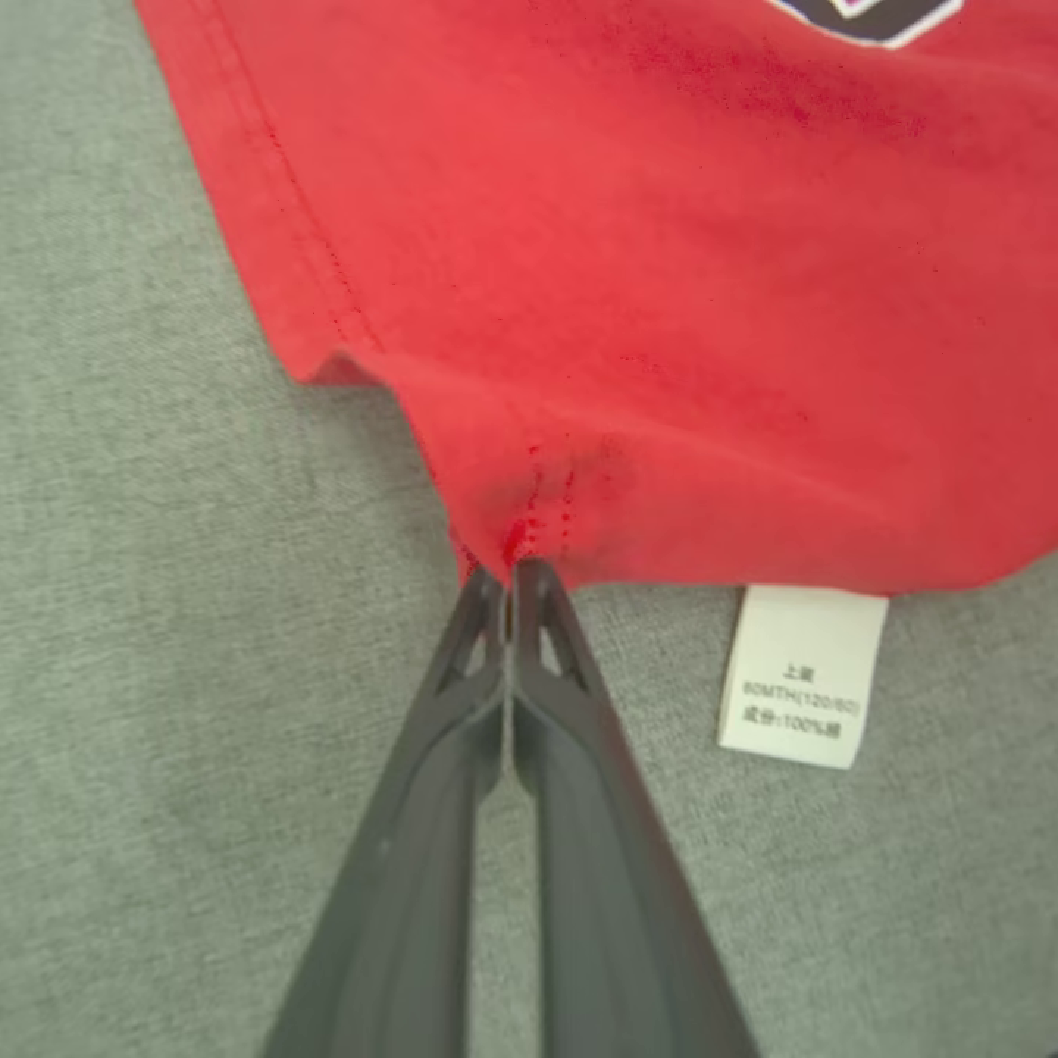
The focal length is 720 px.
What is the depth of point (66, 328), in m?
0.13
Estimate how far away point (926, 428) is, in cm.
13.2
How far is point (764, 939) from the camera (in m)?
0.12
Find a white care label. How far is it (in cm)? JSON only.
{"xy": [805, 678], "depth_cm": 12.3}
